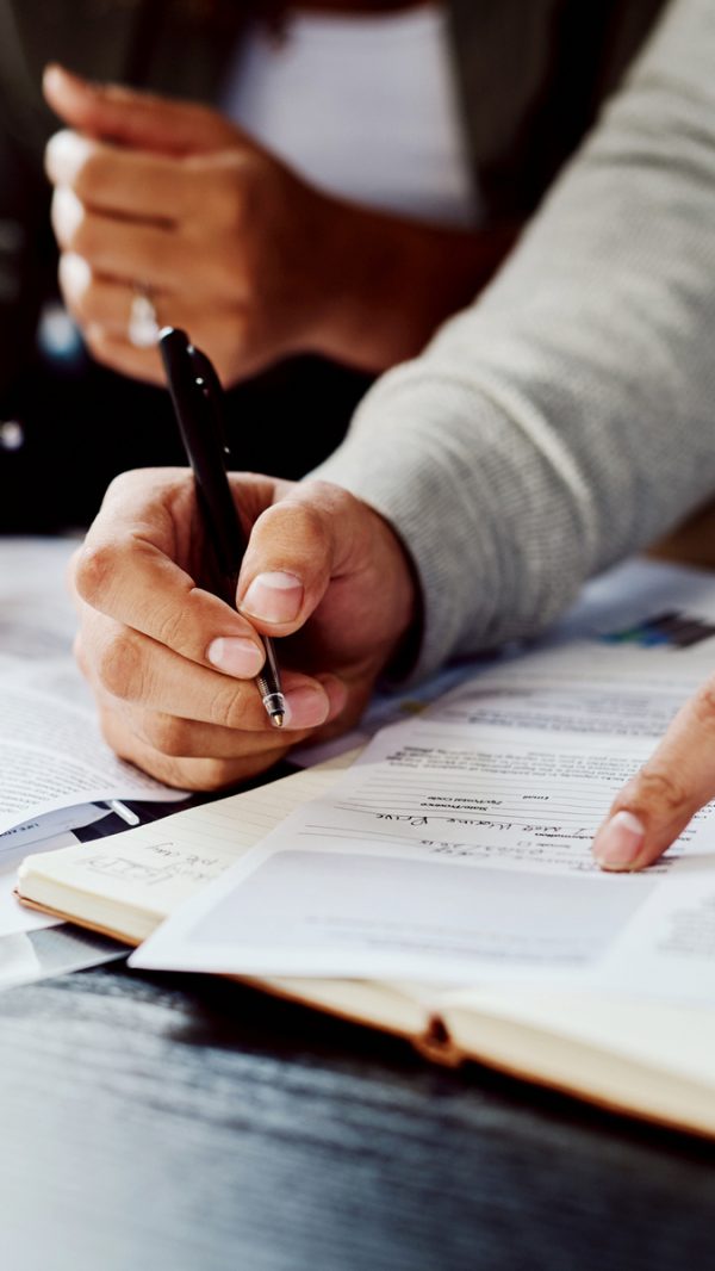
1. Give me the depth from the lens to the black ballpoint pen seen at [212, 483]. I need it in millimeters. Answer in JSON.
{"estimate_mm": 565}
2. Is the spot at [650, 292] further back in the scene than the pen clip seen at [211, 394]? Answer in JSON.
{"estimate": true}
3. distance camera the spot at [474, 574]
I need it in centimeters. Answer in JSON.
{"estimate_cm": 66.0}
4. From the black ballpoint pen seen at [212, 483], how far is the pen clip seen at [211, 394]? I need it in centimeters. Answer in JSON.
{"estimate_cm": 3.4}
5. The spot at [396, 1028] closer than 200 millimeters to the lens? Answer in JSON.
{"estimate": false}
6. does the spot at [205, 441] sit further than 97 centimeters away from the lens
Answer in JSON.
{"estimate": false}
